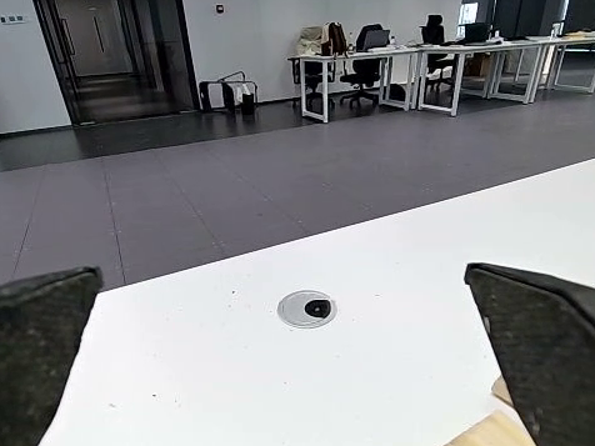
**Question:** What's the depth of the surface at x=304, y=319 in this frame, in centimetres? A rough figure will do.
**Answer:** around 37 centimetres

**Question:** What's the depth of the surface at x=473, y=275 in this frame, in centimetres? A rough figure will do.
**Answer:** around 9 centimetres

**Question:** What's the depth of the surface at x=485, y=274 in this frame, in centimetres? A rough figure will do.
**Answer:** around 8 centimetres

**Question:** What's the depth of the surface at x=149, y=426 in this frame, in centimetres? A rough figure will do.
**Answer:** around 27 centimetres

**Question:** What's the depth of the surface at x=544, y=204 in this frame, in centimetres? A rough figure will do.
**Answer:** around 62 centimetres

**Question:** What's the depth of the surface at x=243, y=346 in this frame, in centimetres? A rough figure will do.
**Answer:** around 34 centimetres

